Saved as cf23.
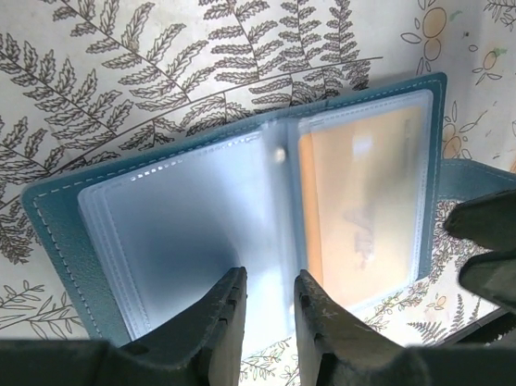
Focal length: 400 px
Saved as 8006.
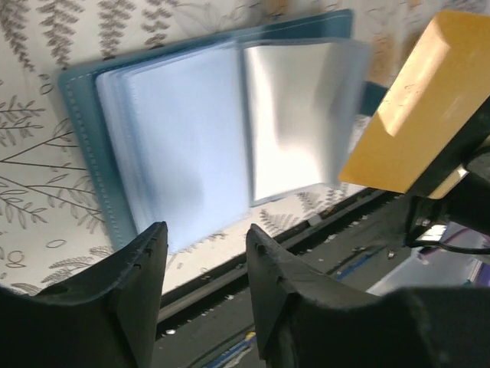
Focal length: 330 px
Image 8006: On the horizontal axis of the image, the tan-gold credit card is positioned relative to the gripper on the right.
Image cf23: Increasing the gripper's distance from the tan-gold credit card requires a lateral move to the left.
